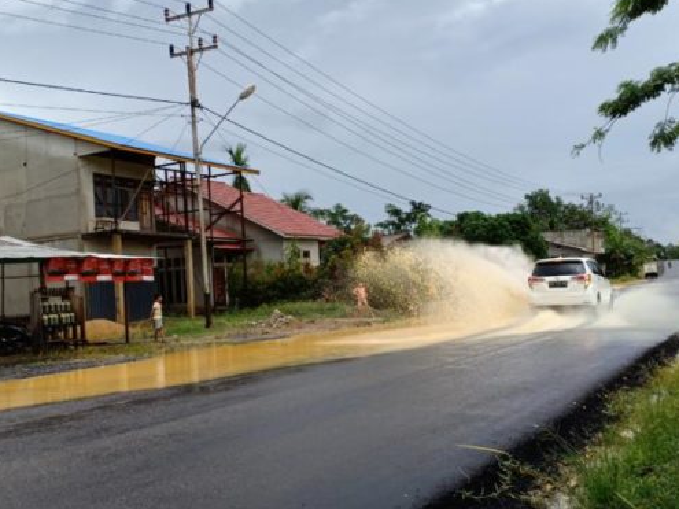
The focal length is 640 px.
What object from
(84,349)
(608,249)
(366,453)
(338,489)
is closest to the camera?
(338,489)

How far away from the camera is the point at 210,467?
5084mm

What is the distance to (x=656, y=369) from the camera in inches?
371

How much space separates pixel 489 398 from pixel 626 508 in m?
3.76

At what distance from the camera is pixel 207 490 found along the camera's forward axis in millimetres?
4524

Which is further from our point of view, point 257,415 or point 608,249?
point 608,249

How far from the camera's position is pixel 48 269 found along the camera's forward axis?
1614 centimetres

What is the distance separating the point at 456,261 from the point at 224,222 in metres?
13.3

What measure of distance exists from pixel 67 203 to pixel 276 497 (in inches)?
932

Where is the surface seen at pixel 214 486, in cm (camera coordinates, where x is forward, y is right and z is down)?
(461, -92, 171)

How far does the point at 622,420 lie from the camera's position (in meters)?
6.54

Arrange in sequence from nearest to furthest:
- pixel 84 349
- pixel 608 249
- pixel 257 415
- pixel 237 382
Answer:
pixel 257 415 → pixel 237 382 → pixel 84 349 → pixel 608 249

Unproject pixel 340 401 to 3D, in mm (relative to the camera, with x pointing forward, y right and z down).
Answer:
(7726, 12, 1793)

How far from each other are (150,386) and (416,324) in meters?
11.9

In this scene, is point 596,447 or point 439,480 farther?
point 596,447

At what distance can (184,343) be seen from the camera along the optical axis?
57.8 ft

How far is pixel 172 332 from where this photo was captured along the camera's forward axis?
20.9 metres

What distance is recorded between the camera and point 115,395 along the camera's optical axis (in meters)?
8.90

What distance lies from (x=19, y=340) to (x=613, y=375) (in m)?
15.2

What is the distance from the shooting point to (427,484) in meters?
4.68

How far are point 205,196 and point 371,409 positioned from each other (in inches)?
1099

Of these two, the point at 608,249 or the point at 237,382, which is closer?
the point at 237,382

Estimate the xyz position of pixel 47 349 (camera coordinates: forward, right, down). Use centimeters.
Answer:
(1636, -765, 248)
